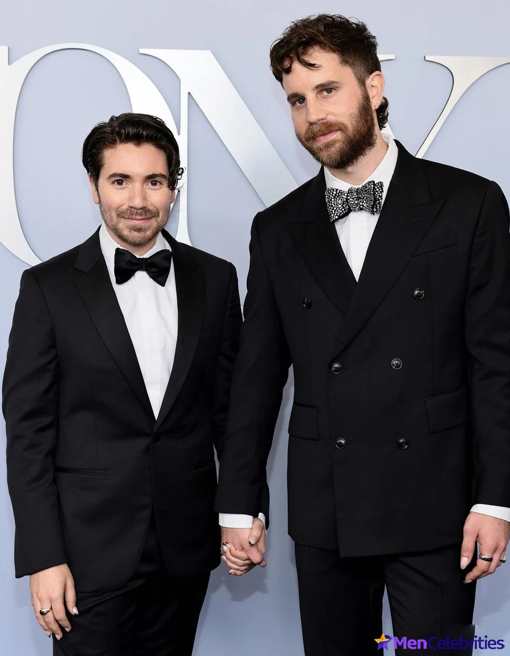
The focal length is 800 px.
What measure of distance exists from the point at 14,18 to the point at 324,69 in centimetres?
133

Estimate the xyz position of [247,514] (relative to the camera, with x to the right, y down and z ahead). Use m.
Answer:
(-0.02, 0.51, 2.20)

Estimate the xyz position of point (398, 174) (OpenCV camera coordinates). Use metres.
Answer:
(0.38, -0.41, 2.15)

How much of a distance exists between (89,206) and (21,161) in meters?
0.29

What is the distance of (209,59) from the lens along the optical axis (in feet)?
9.64

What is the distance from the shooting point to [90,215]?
117 inches

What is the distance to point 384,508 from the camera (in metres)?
2.05

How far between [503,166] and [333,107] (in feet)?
3.79

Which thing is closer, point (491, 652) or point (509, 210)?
point (509, 210)

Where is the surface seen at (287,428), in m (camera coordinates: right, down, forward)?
(0.13, 0.40, 3.18)

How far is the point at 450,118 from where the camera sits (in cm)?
304

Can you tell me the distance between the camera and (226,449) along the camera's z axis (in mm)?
2223

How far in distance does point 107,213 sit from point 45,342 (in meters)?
0.42

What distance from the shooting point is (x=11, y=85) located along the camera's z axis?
114 inches

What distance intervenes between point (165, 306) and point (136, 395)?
0.96 feet

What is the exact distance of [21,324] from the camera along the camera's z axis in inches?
84.0

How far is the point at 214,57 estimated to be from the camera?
2.94 m

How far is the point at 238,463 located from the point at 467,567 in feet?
2.14

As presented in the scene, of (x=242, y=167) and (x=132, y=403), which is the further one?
(x=242, y=167)

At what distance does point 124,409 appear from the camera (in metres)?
2.14

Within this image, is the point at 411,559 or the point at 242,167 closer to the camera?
the point at 411,559
